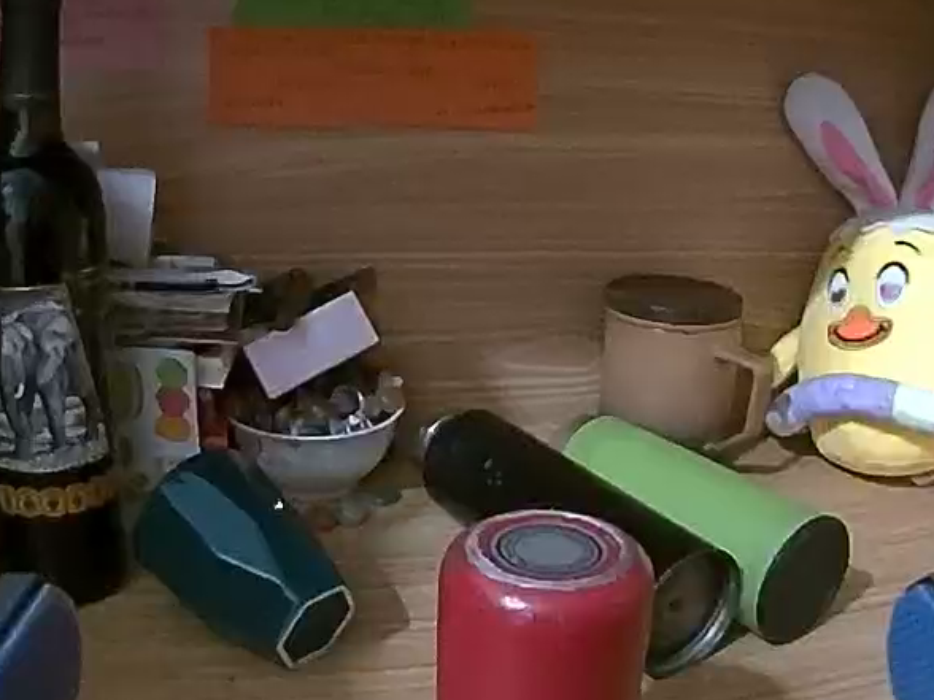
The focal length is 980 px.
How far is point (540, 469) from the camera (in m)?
0.484
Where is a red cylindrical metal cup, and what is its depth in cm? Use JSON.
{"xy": [544, 594], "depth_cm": 24.5}
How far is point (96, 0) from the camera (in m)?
0.543
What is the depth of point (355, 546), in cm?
51.9
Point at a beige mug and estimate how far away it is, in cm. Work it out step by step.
Position in the image: (675, 364)
Endpoints: (601, 359), (772, 368)
Span in the image = sqrt((772 - 601)**2 + (368 - 359)**2) = 171 px
Actual span ~ 10.8 cm
Distance = focal length * actual span / span in the image = 980 * 10.8 / 171 = 61.9 cm
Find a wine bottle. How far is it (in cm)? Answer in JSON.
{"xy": [30, 215], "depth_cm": 38.8}
